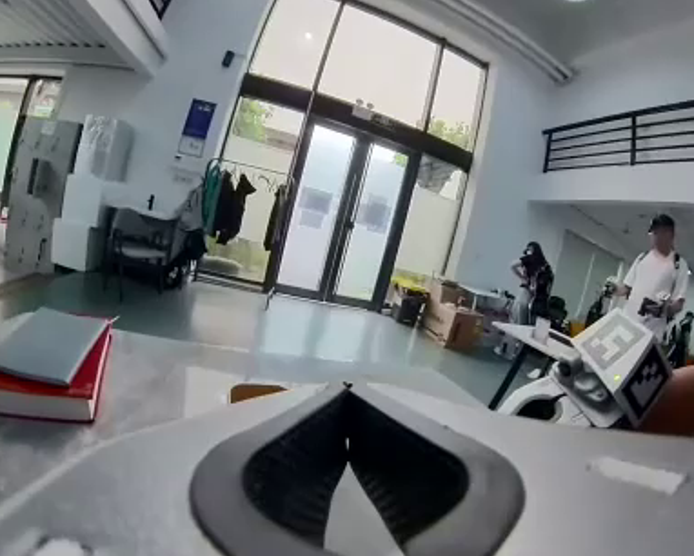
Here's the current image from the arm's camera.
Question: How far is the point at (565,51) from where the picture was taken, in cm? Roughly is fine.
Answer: 304

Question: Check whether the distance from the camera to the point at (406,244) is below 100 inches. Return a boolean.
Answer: false

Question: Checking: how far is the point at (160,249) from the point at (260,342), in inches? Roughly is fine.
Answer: 58

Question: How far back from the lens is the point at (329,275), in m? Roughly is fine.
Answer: 3.69

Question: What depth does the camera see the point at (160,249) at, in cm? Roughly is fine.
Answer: 249

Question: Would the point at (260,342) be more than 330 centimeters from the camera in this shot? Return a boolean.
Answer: false

